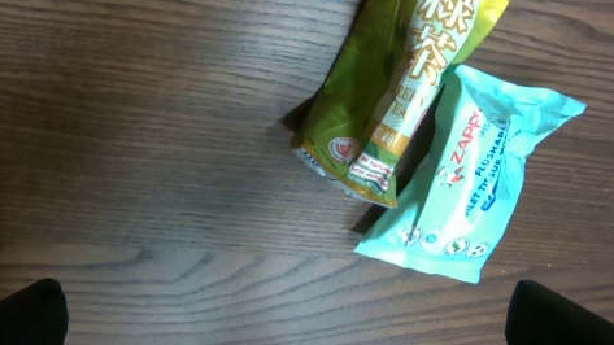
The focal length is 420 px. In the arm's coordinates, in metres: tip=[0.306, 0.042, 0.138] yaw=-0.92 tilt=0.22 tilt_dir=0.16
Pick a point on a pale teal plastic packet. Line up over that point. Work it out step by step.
Pale teal plastic packet: pixel (435, 236)
Where the gripper would land: (250, 145)
Gap right in the picture ≈ 0.100 m
Gap up in the picture ≈ -0.046 m
Picture right, in the arm's axes = (cos(yaw), sin(yaw)) = (cos(-0.92), sin(-0.92)) = (0.606, -0.796)
Picture up, in the arm's axes = (-sin(yaw), cos(yaw)) = (0.796, 0.606)
Move = gap right × picture right + gap up × picture up = 0.100 × (0.606, -0.796) + (-0.046) × (0.796, 0.606) = (0.024, -0.107) m
Goal = tip + move = (0.306, 0.042) + (0.024, -0.107) = (0.330, -0.065) m
Length of the move = √(0.024² + (-0.107)²) = 0.110 m
Lined up to begin with (within 0.02 m)? 0.110 ≥ 0.02, so no
